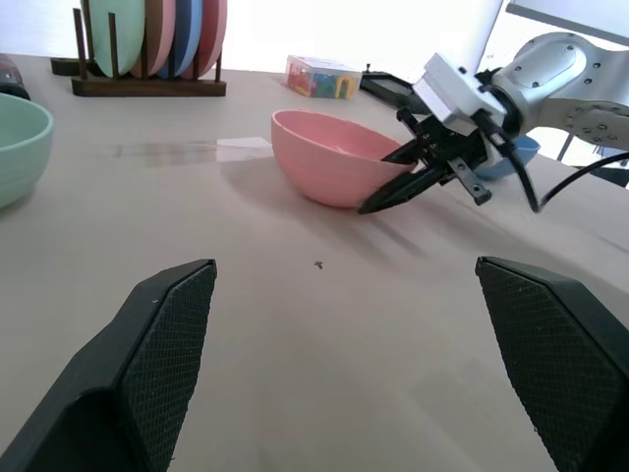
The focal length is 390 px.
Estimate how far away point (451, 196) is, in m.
0.44
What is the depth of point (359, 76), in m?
0.76
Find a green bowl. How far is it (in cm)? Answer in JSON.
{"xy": [35, 118], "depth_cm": 28.7}
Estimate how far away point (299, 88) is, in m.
0.74
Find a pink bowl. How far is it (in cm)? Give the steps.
Location: (328, 154)
Edge pixels: (272, 144), (392, 178)
Span in the image = √((392 - 272)² + (178 - 144)²) = 125 px
Real span ≈ 11.0 cm
Distance from the camera = focal length · real span / span in the image = 390 · 11.0 / 125 = 34.3 cm
